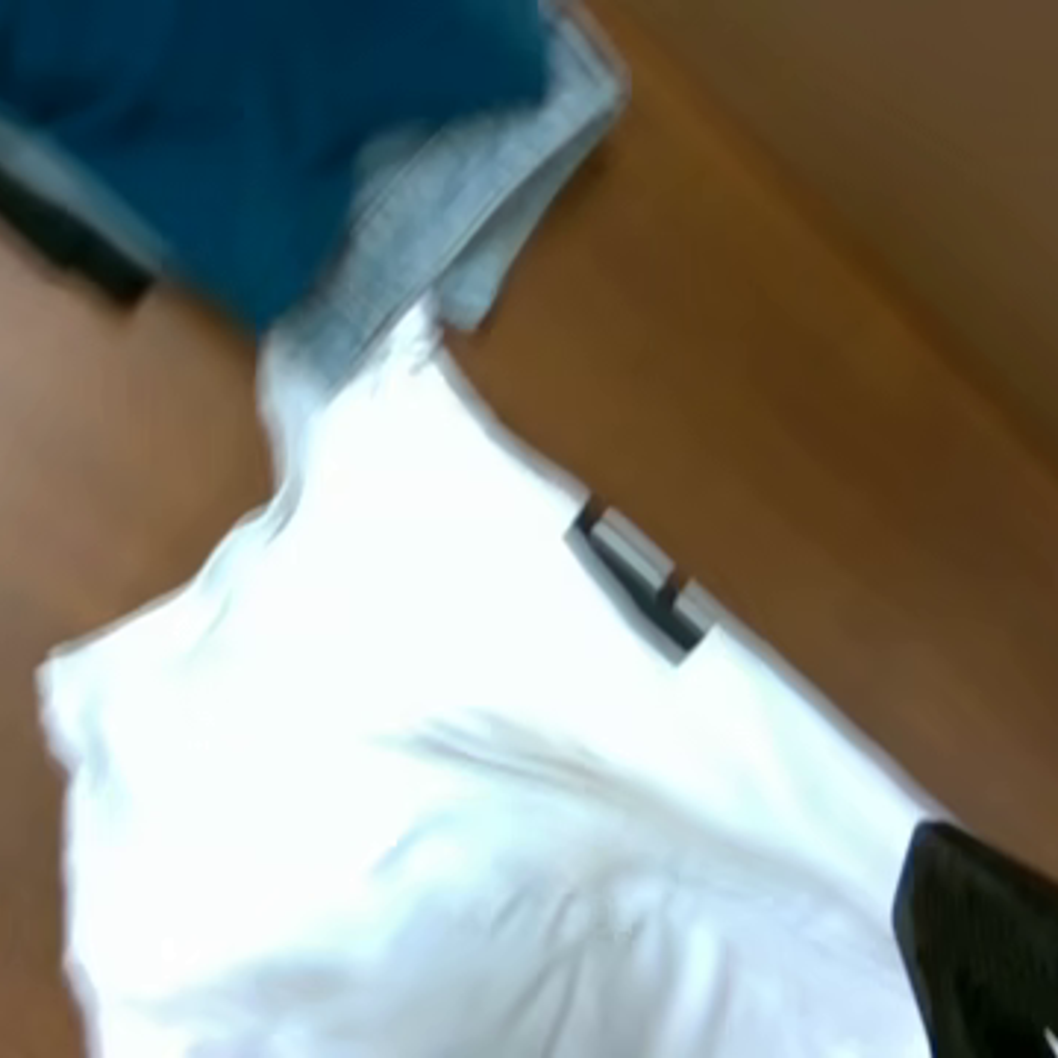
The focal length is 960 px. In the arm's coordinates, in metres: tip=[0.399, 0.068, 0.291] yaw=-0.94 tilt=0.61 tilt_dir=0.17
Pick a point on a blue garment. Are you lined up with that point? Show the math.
Blue garment: pixel (242, 121)
Going straight down, the gripper lands at: (219, 670)
Gap right in the picture: about -0.002 m
Gap up in the picture: about 0.199 m
Picture right, in the arm's axes = (cos(yaw), sin(yaw)) = (cos(-0.94), sin(-0.94)) = (0.590, -0.808)
Picture up, in the arm's axes = (-sin(yaw), cos(yaw)) = (0.808, 0.590)
Move = gap right * picture right + gap up * picture up = -0.002 * (0.590, -0.808) + 0.199 * (0.808, 0.590) = (0.160, 0.119) m
Goal = tip + move = (0.399, 0.068) + (0.160, 0.119) = (0.559, 0.187) m
Distance to move = sqrt(0.160^2 + 0.119^2) = 0.199 m
Lined up (within 0.02 m)? 0.199 >= 0.02, so no
